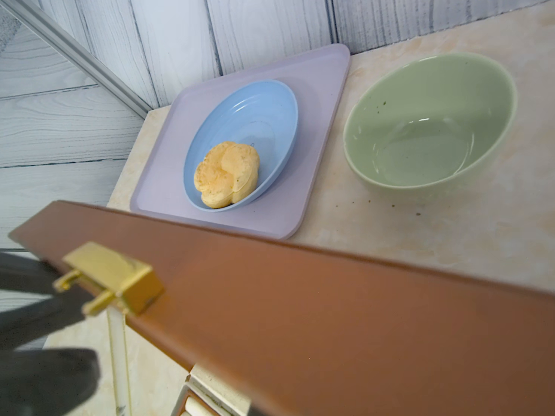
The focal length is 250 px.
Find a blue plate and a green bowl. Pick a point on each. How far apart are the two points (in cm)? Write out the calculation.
Blue plate: pixel (253, 119), depth ≈ 36.9 cm
Green bowl: pixel (428, 125), depth ≈ 22.8 cm
Offset across the image ≈ 17.9 cm
Depth offset = 36.9 - 22.8 = 14.1 cm
Total distance = sqrt(offset across the image^2 + depth offset^2) = sqrt(17.9^2 + 14.1^2) = 22.8 cm
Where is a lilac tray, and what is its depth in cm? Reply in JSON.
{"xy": [313, 72], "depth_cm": 34.0}
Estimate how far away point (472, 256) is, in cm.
19.5
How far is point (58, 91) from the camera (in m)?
0.504
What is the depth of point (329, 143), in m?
0.296
